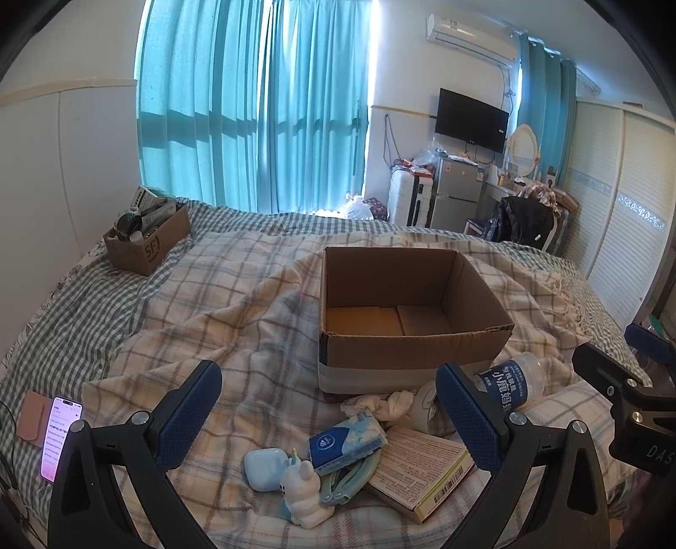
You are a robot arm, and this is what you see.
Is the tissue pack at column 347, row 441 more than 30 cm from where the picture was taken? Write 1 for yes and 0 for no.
0

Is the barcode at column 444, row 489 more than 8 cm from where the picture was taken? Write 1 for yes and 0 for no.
1

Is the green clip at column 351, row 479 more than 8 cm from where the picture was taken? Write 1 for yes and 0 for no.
1

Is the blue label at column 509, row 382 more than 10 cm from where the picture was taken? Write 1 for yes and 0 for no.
1

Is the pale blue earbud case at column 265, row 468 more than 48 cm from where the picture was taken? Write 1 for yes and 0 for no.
0

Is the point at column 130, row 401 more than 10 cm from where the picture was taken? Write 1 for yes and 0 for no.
1

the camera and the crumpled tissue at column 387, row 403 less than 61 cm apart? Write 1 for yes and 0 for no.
1

